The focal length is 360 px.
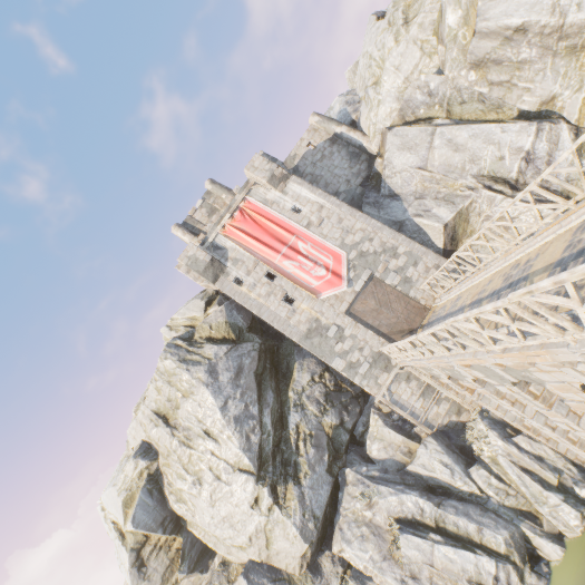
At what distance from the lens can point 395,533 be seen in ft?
57.5

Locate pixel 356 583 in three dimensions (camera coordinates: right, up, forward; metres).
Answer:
(3.01, -13.93, 17.73)

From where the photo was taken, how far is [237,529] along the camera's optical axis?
2013 centimetres

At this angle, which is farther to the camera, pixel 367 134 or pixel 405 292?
pixel 367 134

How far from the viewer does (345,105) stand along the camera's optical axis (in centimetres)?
2869

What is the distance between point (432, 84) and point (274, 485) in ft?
85.4

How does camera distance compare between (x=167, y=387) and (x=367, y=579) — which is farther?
(x=167, y=387)

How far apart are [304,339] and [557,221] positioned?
46.0 feet

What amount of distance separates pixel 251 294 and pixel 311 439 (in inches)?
359

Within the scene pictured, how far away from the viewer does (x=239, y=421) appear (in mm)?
20445

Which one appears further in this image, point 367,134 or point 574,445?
point 367,134

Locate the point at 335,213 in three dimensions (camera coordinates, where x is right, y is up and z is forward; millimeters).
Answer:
(2738, 5091, 22787)

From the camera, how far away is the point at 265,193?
2360 cm

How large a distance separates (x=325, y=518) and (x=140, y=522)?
11812mm

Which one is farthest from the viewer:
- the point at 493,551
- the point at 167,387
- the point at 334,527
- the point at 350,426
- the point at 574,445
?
the point at 167,387

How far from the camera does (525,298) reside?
5.23m

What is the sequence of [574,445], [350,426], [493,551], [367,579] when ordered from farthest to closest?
[350,426] → [367,579] → [493,551] → [574,445]

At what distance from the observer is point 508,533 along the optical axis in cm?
1562

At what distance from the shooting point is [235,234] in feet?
75.4

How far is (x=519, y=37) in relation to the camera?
18.0 metres

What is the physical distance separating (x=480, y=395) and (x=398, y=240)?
31.9 feet

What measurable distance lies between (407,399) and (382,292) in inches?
242

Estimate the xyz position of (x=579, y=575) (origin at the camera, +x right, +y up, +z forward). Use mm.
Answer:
(10396, -10242, 13776)
